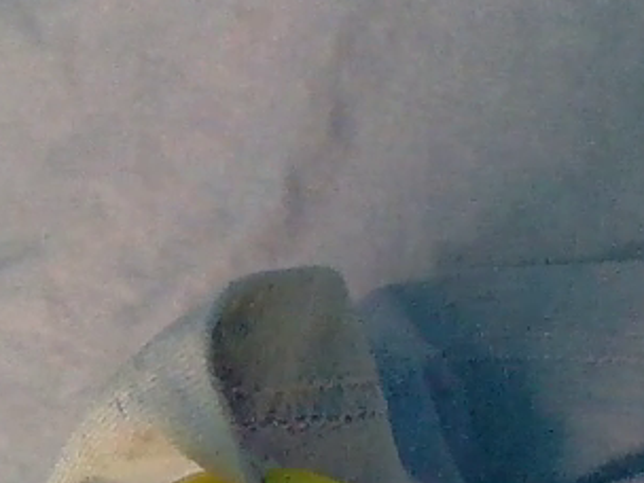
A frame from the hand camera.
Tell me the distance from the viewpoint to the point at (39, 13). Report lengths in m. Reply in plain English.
The point at (39, 13) appears at a camera distance of 0.26 m.

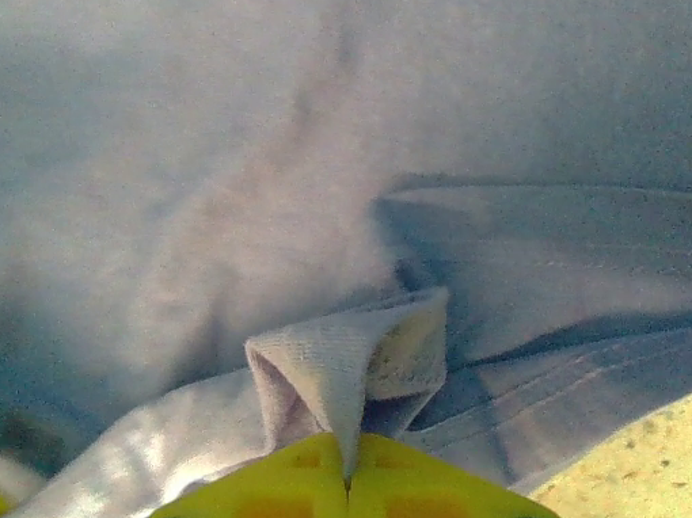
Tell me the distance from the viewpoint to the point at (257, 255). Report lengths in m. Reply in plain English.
The point at (257, 255) appears at a camera distance of 0.17 m.

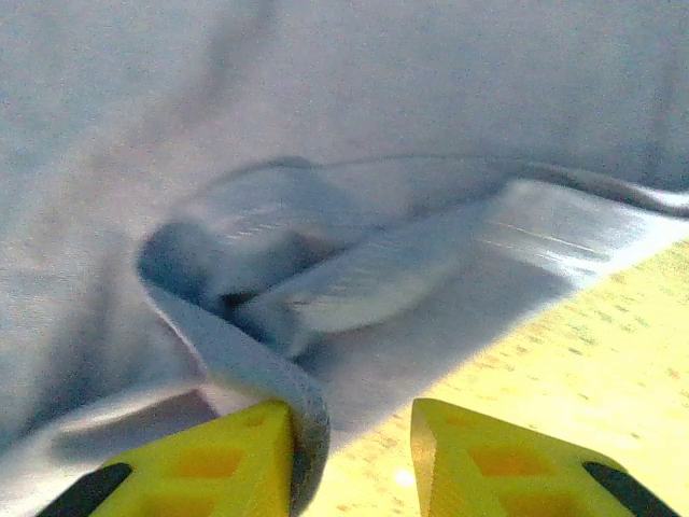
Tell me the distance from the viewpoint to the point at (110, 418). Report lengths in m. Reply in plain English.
The point at (110, 418) appears at a camera distance of 0.12 m.

